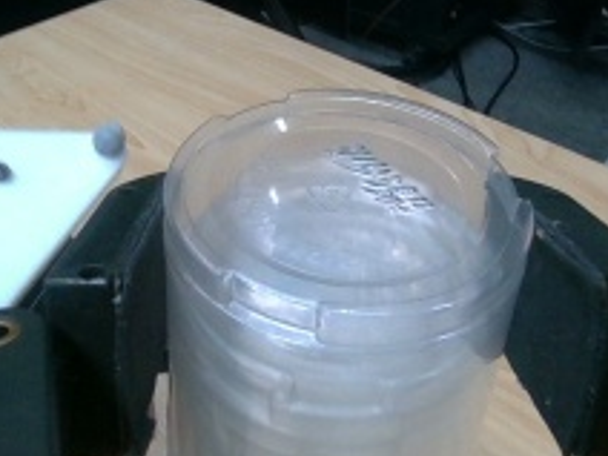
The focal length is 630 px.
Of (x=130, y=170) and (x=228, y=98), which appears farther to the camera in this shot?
(x=228, y=98)

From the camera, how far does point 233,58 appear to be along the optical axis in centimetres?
52.5

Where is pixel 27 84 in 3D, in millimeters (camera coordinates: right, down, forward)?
(-222, -115, 482)

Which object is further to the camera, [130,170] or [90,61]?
[90,61]

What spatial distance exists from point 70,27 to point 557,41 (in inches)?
66.34

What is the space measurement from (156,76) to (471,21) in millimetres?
1465

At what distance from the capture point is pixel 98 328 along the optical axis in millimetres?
69

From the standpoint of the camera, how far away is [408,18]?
1.641m

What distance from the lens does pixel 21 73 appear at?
49.4 centimetres

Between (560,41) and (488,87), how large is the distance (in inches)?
13.99

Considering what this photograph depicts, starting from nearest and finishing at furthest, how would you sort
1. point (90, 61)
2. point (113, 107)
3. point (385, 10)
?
point (113, 107) < point (90, 61) < point (385, 10)

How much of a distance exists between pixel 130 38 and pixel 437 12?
4.011 ft

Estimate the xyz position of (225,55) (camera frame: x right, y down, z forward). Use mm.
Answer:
(-68, -148, 527)

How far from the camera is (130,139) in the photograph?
1.410 ft

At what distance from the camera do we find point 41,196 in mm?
120

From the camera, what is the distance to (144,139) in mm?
431

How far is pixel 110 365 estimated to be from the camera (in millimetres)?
70

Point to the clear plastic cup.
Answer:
[348, 228]
